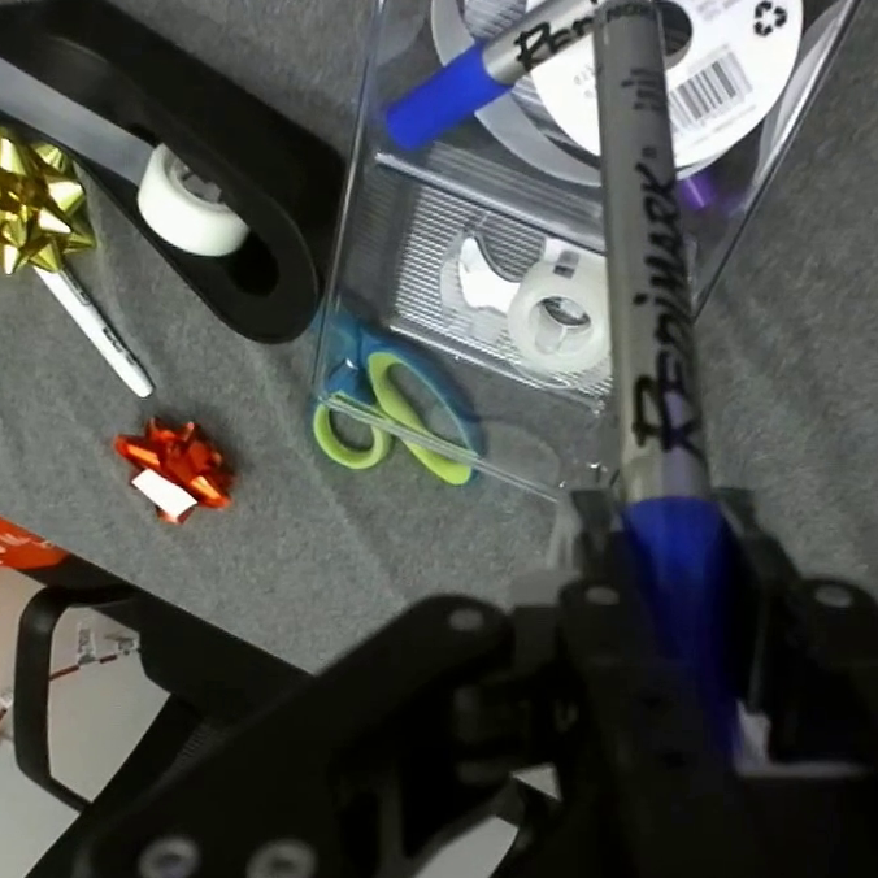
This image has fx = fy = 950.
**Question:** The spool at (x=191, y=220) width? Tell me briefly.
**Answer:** It measures about 2.8 cm.

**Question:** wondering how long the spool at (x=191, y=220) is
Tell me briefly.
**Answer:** Roughly 4.3 cm.

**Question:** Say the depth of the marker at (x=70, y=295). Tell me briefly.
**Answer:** It's roughly 48.1 cm from the lens.

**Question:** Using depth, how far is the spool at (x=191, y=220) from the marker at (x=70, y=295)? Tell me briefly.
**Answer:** Estimated: 15.9 cm.

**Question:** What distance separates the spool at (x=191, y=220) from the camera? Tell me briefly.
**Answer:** The spool at (x=191, y=220) sits about 35.8 cm away.

